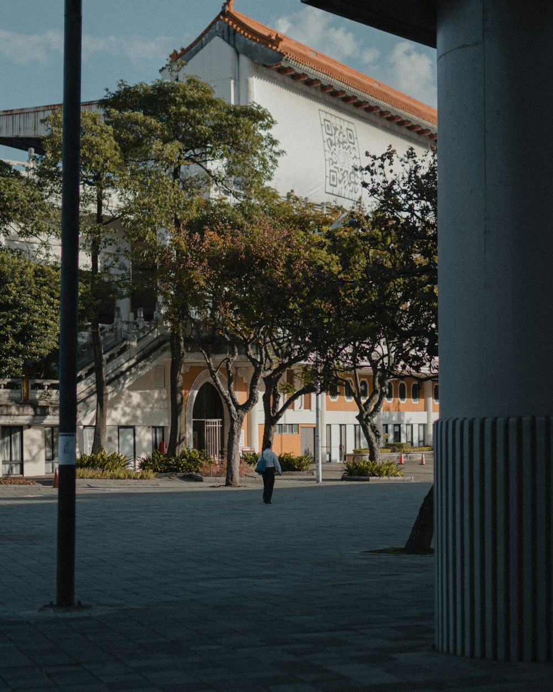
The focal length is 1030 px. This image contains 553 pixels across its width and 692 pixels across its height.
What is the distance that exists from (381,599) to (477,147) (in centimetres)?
485

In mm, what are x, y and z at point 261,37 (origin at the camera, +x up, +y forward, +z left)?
(15121, 50406, 720)

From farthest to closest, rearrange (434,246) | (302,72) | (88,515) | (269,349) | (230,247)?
(302,72) → (269,349) → (230,247) → (88,515) → (434,246)

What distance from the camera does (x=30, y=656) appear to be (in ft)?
24.8

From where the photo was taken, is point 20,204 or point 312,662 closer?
point 312,662

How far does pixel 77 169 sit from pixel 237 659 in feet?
17.3

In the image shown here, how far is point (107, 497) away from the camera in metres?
28.6

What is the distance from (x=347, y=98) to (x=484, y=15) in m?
51.2

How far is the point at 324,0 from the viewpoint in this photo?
8.38 m

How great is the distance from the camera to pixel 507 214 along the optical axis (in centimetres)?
760

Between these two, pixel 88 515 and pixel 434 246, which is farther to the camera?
pixel 88 515

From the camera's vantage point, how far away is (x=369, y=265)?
15.6 m

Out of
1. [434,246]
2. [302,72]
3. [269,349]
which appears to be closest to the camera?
[434,246]

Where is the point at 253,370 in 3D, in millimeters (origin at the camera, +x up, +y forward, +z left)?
(-1163, 48469, 1084)

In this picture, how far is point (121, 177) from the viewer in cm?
3488

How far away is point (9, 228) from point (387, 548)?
27260 millimetres

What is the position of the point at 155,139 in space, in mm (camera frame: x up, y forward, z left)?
(7286, 36188, 4282)

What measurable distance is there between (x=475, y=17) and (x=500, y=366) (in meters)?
2.67

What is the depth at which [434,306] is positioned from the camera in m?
15.9

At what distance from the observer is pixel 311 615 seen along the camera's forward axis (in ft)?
30.7

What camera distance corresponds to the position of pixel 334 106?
57344 mm

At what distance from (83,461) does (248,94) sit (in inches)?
894

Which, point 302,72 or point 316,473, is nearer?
point 316,473
